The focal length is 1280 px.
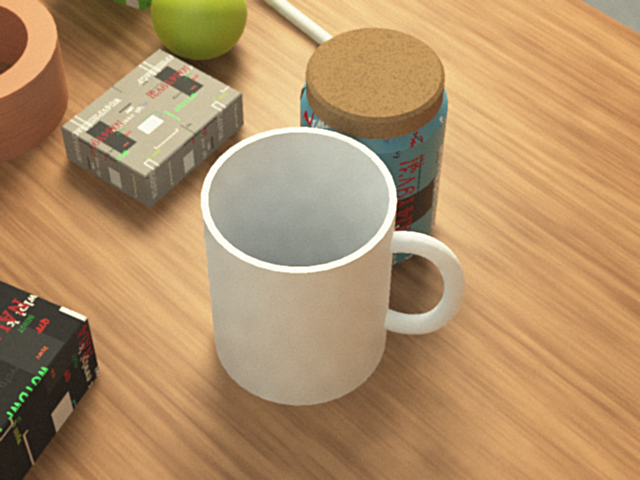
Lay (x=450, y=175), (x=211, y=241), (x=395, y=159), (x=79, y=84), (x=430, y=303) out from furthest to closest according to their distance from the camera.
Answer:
1. (x=79, y=84)
2. (x=450, y=175)
3. (x=430, y=303)
4. (x=395, y=159)
5. (x=211, y=241)

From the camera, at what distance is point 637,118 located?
2.545 ft

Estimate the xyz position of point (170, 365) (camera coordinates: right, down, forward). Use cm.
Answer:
(-7.7, 6.5, 65.7)

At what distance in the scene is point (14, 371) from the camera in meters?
0.595

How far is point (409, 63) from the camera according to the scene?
0.636 meters

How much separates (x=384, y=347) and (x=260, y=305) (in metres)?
0.103

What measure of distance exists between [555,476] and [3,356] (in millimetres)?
269

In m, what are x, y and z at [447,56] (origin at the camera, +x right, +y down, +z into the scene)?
(0.081, -0.116, 0.811)

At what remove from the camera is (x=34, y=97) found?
734 mm

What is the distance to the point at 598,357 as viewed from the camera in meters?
0.662

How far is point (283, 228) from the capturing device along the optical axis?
66.9 centimetres

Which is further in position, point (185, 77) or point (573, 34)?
point (573, 34)

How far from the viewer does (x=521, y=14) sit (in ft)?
2.748

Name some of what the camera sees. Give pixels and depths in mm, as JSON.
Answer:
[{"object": "mug", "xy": [309, 224], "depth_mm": 668}]

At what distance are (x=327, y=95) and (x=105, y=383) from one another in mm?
184

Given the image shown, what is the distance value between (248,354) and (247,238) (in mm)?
70

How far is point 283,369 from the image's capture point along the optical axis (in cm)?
61.9

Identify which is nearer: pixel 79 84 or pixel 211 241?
pixel 211 241
